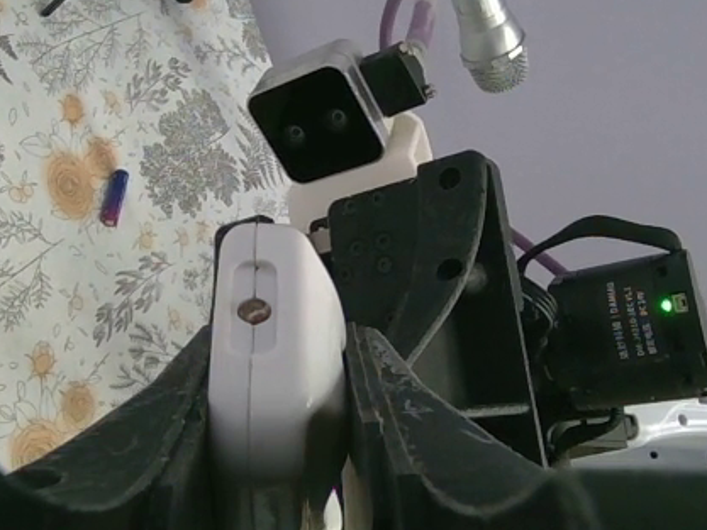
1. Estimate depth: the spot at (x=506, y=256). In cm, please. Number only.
21.9
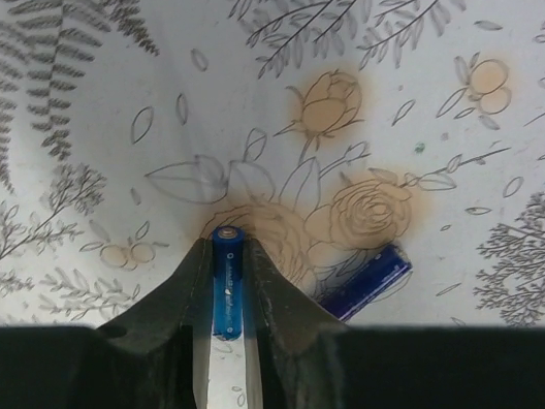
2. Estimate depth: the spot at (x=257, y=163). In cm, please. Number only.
13.8
